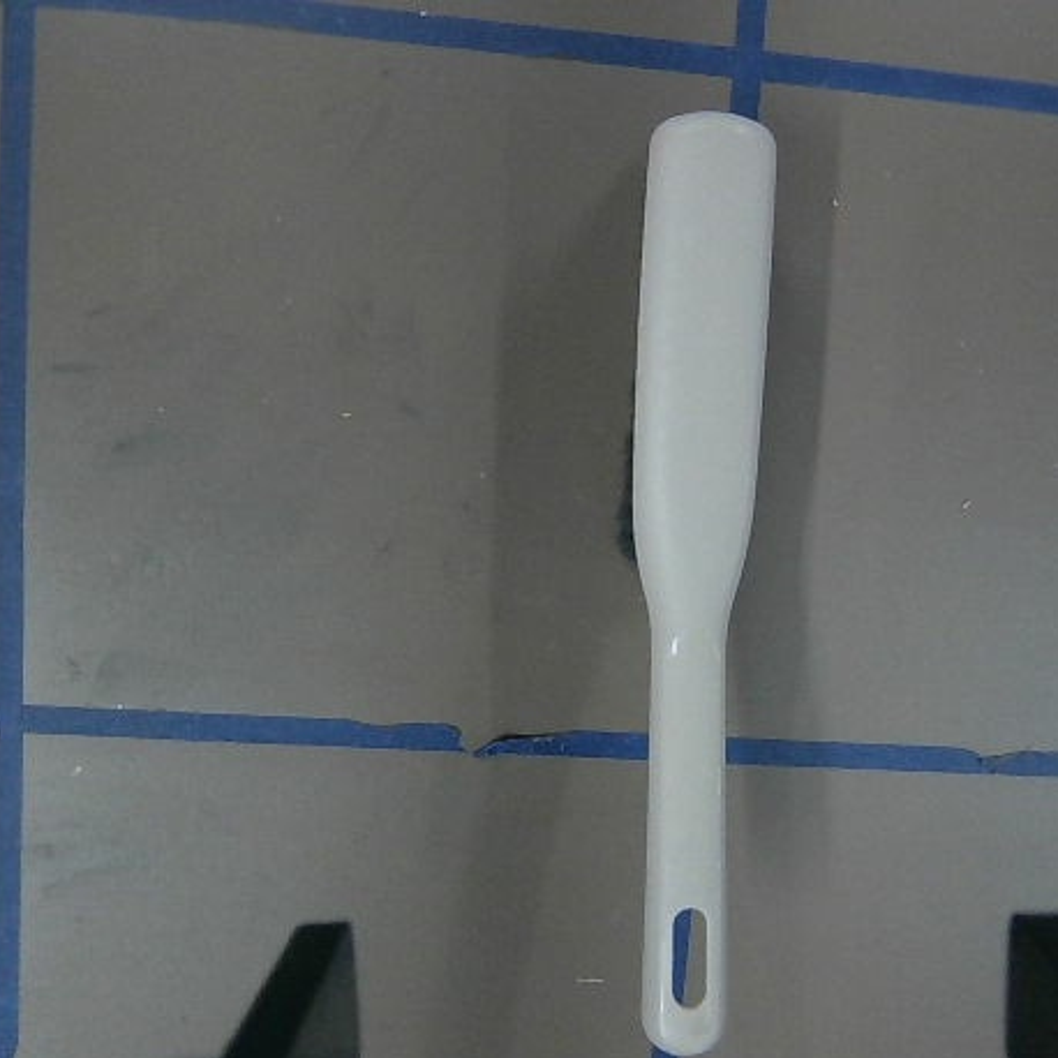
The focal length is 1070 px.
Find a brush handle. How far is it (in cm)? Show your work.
Pixel: (712, 160)
Opposite edges: (661, 1046), (714, 114)
Span in the image = √((714 - 661)² + (1046 - 114)²) = 934 px
Actual span ≈ 27.0 cm
Depth = focal length × actual span / span in the image = 1070 × 27.0 / 934 = 30.9 cm
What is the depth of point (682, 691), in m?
0.322
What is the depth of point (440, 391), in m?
0.364
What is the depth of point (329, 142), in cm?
35.1
